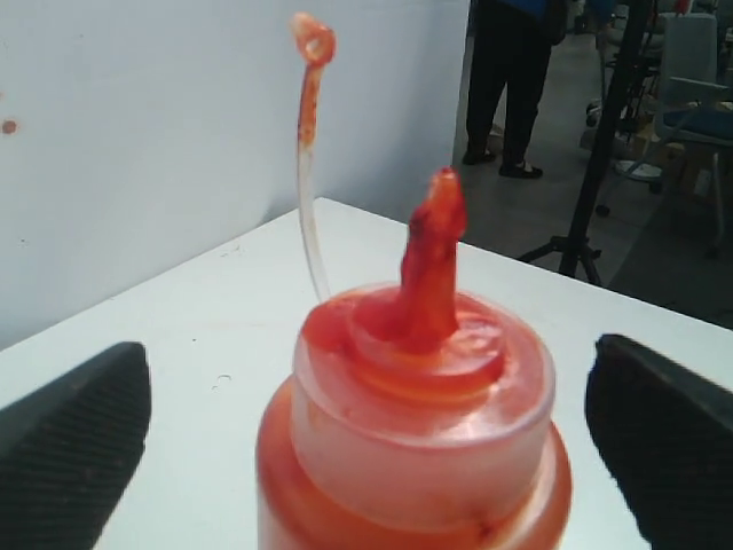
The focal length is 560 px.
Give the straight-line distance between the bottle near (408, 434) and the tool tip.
Approx. 0.024 m.
